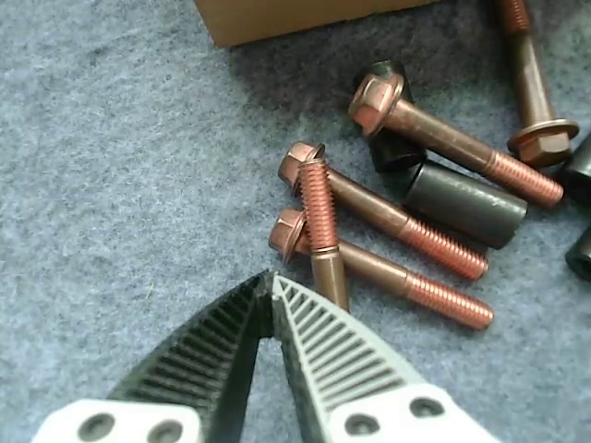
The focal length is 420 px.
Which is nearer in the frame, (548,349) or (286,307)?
(286,307)

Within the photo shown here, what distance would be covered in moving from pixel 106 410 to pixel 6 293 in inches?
4.46

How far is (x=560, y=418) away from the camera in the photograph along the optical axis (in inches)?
5.09

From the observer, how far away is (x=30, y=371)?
5.95 inches

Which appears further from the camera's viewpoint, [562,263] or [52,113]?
[52,113]

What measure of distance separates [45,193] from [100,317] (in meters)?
0.054

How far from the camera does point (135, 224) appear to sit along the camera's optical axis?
0.156 metres

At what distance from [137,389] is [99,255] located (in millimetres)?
86

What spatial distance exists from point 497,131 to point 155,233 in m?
0.128

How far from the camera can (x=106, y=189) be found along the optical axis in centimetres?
16.0

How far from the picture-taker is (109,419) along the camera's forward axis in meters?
0.073

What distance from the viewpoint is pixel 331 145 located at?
6.02 inches

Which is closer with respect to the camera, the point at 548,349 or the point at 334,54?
the point at 548,349

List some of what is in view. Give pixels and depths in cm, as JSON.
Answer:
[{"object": "bolt", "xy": [319, 212], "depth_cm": 12.6}, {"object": "bolts", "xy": [387, 216], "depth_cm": 13.6}]

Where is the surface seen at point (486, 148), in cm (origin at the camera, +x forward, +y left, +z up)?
(13.0, -5.9, 2.3)

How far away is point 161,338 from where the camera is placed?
0.486 feet

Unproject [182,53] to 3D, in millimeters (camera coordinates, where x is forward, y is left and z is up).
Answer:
(167, 45, 67)

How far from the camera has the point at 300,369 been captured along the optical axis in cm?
9.1
